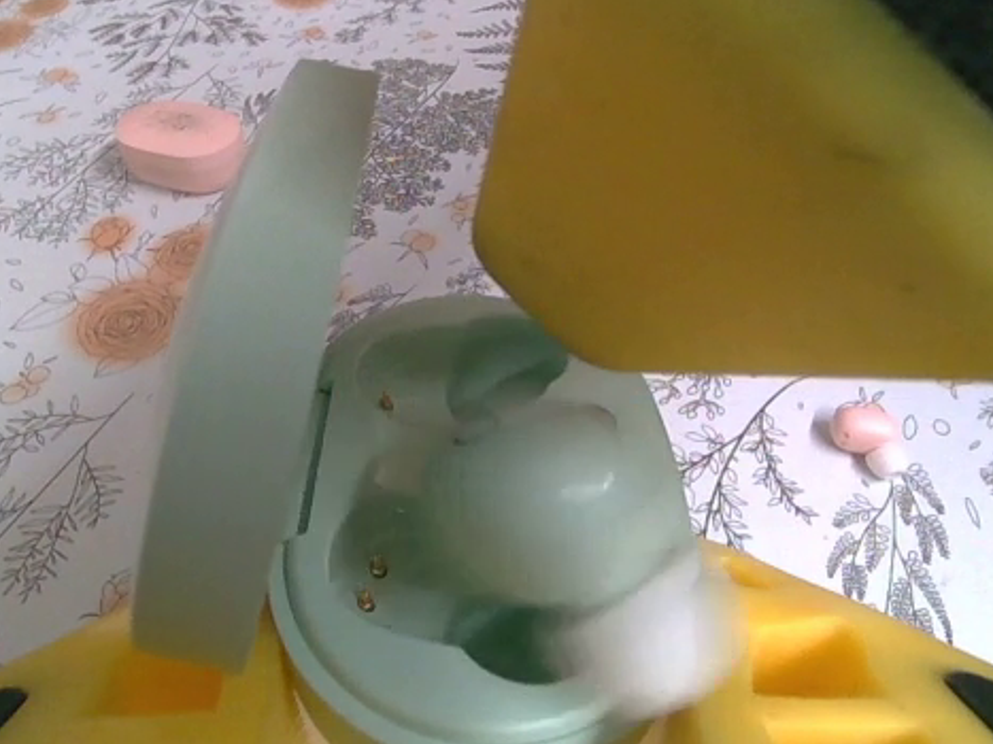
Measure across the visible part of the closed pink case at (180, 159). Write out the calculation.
True size ≈ 4.4 cm
Opposite edges: (180, 100), (180, 192)
Size in the image = 192 - 100 = 92 px
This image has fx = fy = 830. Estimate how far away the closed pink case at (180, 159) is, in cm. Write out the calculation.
Depth = focal length * true size / size in the image = 830 * 4.4 / 92 = 39.7 cm
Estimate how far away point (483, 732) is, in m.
0.061
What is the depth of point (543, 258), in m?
0.058
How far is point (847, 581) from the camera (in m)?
0.249
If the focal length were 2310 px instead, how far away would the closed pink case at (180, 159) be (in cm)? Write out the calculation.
Depth = focal length * true size / size in the image = 2310 * 4.4 / 92 = 110.5 cm
